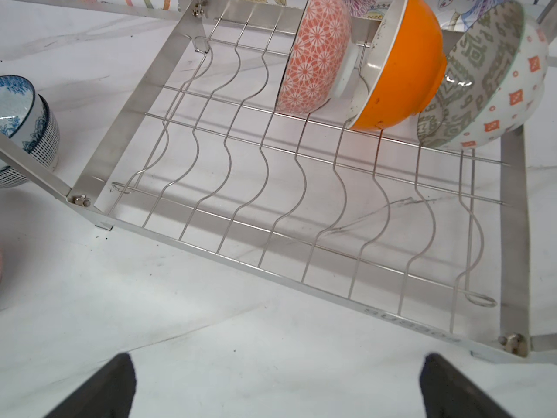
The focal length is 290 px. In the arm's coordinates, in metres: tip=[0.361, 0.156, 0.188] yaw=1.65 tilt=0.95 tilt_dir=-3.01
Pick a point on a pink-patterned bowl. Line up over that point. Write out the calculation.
Pink-patterned bowl: pixel (325, 51)
Spot straight below the gripper: (291, 372)
Gap right in the image ≈ 0.034 m
Gap up in the image ≈ 0.221 m
Image right, in the arm's axes = (cos(yaw), sin(yaw)) = (cos(1.65), sin(1.65)) = (-0.079, 0.997)
Image up, in the arm's axes = (-sin(yaw), cos(yaw)) = (-0.997, -0.079)
Move = gap right * image right + gap up * image up = 0.034 * (-0.079, 0.997) + 0.221 * (-0.997, -0.079) = (-0.223, 0.016) m
Goal = tip + move = (0.361, 0.156) + (-0.223, 0.016) = (0.138, 0.172) m
Length of the move = sqrt((-0.223)^2 + 0.016^2) = 0.224 m
Lined up before the move (within 0.02 m)? 0.224 >= 0.02, so no
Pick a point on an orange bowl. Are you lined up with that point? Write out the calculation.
Orange bowl: pixel (403, 70)
Spot straight below the gripper: (291, 372)
Gap right in the image ≈ 0.092 m
Gap up in the image ≈ 0.193 m
Image right, in the arm's axes = (cos(yaw), sin(yaw)) = (cos(1.65), sin(1.65)) = (-0.079, 0.997)
Image up, in the arm's axes = (-sin(yaw), cos(yaw)) = (-0.997, -0.079)
Move = gap right * image right + gap up * image up = 0.092 * (-0.079, 0.997) + 0.193 * (-0.997, -0.079) = (-0.200, 0.076) m
Goal = tip + move = (0.361, 0.156) + (-0.200, 0.076) = (0.161, 0.232) m
Length of the move = sqrt((-0.200)^2 + 0.076^2) = 0.214 m
Lined up (within 0.02 m)? 0.214 >= 0.02, so no
